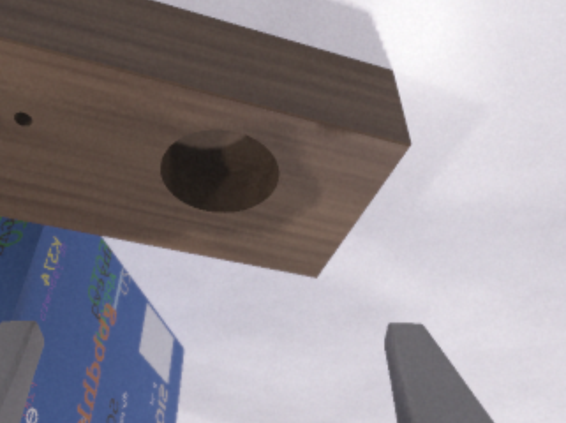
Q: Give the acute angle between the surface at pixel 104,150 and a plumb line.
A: approx. 90 degrees
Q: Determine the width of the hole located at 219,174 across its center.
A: approx. 3 cm
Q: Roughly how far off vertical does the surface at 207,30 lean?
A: approx. 0 degrees
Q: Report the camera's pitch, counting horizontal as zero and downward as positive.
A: approx. 40 degrees
